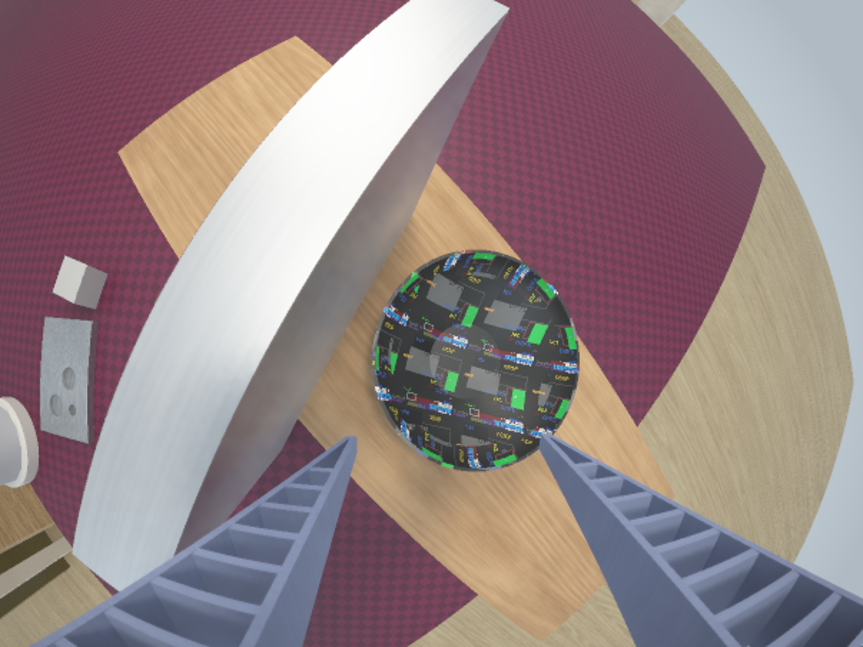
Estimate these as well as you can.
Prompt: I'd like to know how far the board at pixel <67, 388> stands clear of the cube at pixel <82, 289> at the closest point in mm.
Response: 11

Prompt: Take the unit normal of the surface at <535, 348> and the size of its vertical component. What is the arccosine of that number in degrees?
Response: 41

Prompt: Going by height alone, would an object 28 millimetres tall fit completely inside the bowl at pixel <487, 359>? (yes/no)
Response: yes

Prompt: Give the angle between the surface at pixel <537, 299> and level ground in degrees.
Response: 52

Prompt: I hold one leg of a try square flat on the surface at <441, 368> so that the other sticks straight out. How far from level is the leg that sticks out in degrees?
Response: 90

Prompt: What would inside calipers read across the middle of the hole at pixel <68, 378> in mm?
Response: 20

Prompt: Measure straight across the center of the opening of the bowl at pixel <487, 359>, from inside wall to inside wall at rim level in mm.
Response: 144

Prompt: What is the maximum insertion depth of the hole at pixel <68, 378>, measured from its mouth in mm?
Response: 6

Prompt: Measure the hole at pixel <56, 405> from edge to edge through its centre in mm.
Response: 20

